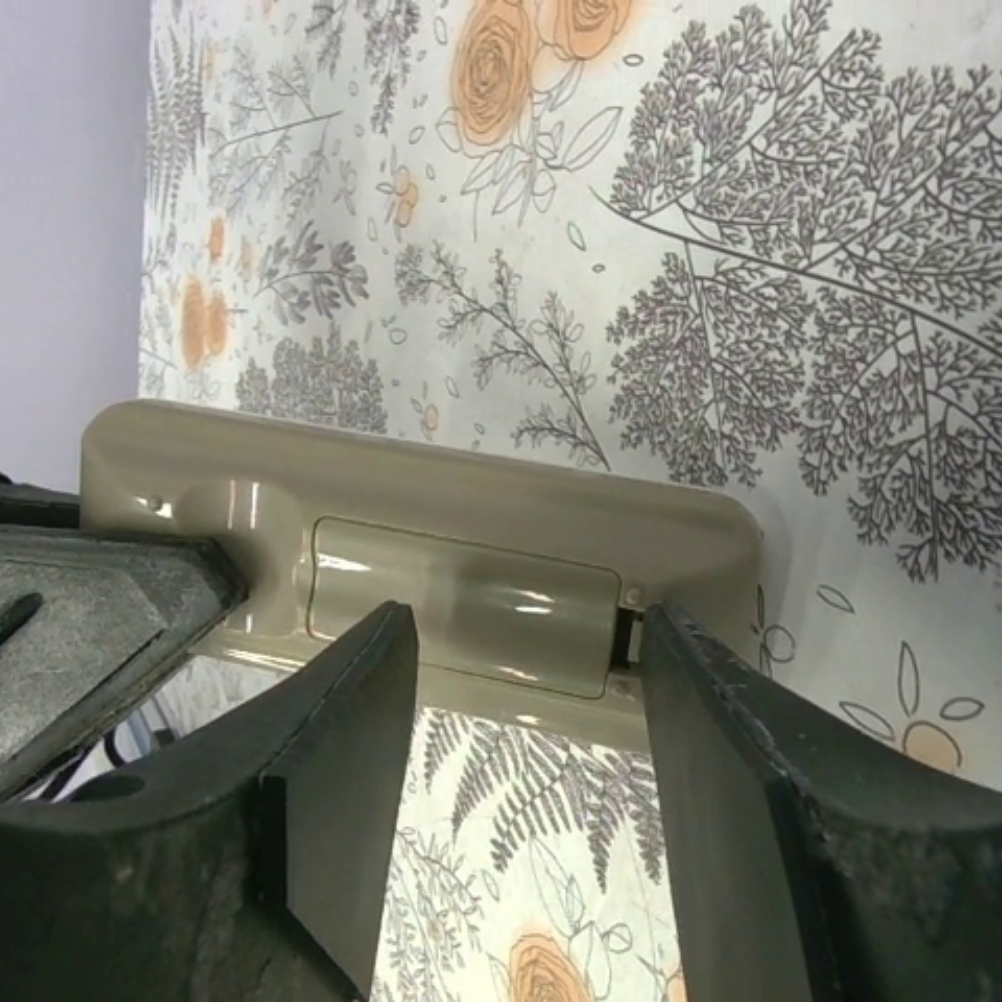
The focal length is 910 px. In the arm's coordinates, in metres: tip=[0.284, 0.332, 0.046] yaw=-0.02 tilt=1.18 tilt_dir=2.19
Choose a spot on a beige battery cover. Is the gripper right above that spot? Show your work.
Beige battery cover: pixel (527, 552)
Going straight down, the gripper lands at: (567, 617)
Gap right in the image: about -0.007 m
Gap up in the image: about 0.011 m
Image right, in the arm's axes = (cos(yaw), sin(yaw)) = (cos(-0.02), sin(-0.02)) = (1.000, -0.020)
Image up, in the arm's axes = (-sin(yaw), cos(yaw)) = (0.020, 1.000)
Move = gap right * image right + gap up * image up = -0.007 * (1.000, -0.020) + 0.011 * (0.020, 1.000) = (-0.007, 0.011) m
Target = tip + move = (0.284, 0.332) + (-0.007, 0.011) = (0.277, 0.343) m
Distance to move = sqrt((-0.007)^2 + 0.011^2) = 0.013 m
Lined up (within 0.02 m)? 0.013 < 0.02, so yes
